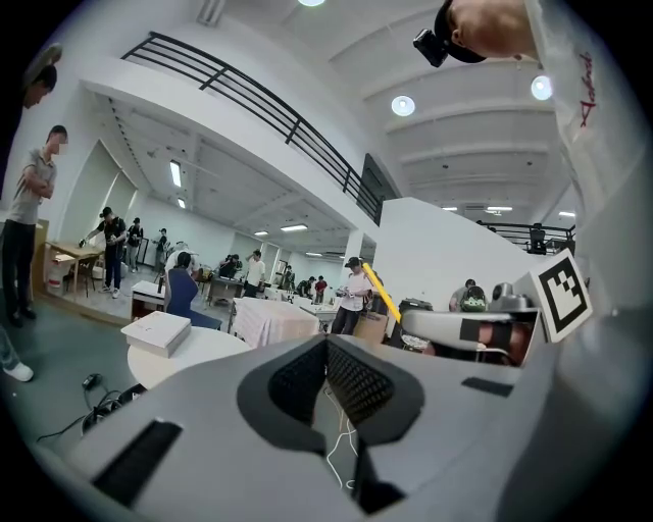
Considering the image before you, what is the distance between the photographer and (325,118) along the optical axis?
8.844ft

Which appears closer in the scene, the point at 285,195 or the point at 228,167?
the point at 228,167

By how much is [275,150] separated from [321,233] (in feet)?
10.780

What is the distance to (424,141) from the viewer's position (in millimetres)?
3869

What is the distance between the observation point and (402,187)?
5.299 meters

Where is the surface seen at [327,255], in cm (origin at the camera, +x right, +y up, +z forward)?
(5.9, 17.9, 534.6)

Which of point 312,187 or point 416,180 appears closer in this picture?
point 312,187

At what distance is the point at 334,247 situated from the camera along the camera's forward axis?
17.497ft

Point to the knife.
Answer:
(381, 292)

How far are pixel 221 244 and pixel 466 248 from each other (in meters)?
7.107

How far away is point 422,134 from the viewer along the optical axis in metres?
3.659

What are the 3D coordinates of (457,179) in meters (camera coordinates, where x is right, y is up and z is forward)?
(5.188, 3.171, 4.533)

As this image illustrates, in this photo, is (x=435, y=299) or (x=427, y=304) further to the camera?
(x=435, y=299)

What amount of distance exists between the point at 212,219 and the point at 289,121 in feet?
14.093

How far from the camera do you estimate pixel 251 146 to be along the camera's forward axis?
157.5cm

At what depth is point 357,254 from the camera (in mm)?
3344

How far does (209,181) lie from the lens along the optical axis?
113.63 inches

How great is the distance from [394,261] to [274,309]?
3119 mm
